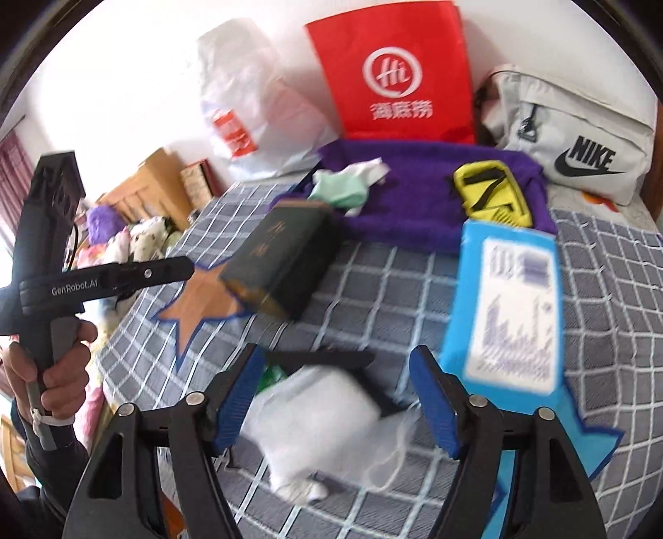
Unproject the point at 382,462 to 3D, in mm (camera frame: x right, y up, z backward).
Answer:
(29, -115, -132)

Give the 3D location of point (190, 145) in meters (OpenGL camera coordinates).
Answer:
(-0.502, 0.469, -0.681)

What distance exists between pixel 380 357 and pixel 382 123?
358 millimetres

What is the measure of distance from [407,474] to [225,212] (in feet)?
1.57

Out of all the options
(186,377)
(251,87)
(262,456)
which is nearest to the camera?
(262,456)

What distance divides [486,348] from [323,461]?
12.3 centimetres

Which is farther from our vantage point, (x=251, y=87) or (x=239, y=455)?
(x=251, y=87)

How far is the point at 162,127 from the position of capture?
63.2 cm

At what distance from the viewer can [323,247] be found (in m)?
0.27

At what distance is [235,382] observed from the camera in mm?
82

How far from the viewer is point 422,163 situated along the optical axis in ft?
1.17

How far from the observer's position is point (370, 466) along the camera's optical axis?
0.422 feet

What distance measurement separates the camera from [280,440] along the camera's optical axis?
0.14m

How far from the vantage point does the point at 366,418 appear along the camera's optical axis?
0.503 ft

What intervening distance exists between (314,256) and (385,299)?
0.269ft

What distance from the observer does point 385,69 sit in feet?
0.90

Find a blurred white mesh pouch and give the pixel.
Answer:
[319, 419]

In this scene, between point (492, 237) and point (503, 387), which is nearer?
point (503, 387)
